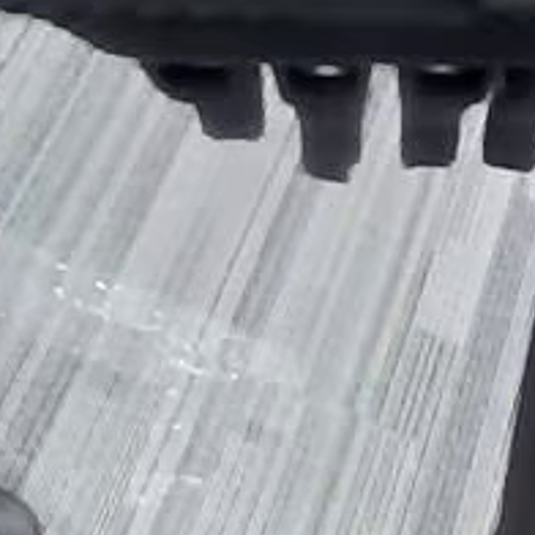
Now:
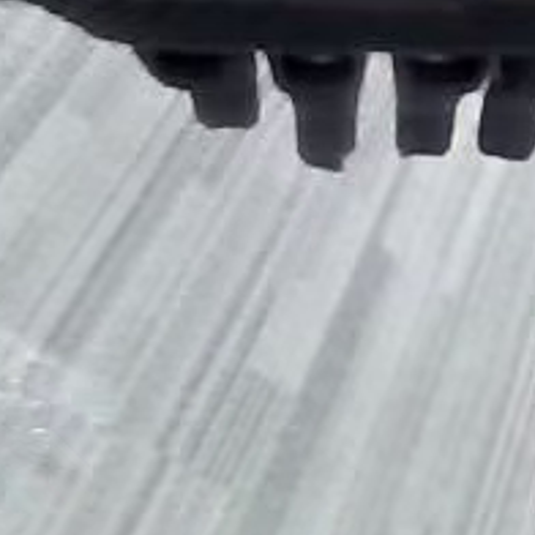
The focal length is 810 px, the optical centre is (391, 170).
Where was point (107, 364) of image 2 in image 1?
[291, 334]
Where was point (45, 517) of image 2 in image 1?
[257, 478]
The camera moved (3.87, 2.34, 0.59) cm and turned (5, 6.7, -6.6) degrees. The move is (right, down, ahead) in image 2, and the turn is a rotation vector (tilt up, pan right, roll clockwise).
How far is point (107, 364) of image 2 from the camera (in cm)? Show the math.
In image 1: (291, 334)
Lens distortion: small
Without the rotation = (291, 334) rotated by (-5, -6.7, 6.6) degrees = (166, 395)
Parallax in x = 166 - 107 = 59 px
Pixels from centre = 166 - 391 = -225 px
Depth = (focal length · move right - pixels from centre · move ahead) / parallax = (810 · 3.87 - (-225) · 0.59) / 59 = (3134.7 - (-132.75)) / 59 = 3267.45 / 59 = 55.4 cm
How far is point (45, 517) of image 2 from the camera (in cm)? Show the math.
In image 1: (257, 478)
Lens distortion: small
Without the rotation = (257, 478) rotated by (-5, -6.7, 6.6) degrees = (109, 548)
Parallax in x = 109 - 45 = 64 px
Pixels from centre = 109 - 391 = -282 px
Depth = (focal length · move right - pixels from centre · move ahead) / parallax = (810 · 3.87 - (-282) · 0.59) / 64 = (3134.7 - (-166.38)) / 64 = 3301.08 / 64 = 51.6 cm
